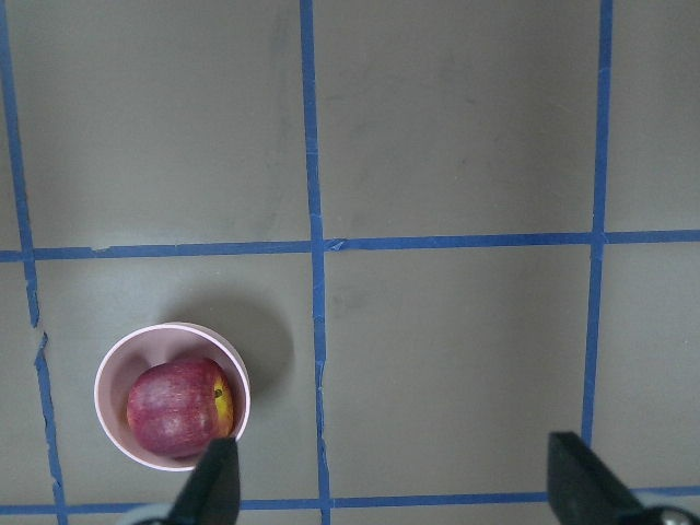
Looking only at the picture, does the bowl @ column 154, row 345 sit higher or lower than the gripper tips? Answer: higher
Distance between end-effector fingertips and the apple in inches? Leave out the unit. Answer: 10.0
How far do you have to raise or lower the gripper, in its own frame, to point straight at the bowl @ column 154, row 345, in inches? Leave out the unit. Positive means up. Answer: -1.5
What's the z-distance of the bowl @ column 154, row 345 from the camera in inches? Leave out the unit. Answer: 16.8
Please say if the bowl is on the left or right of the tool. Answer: left
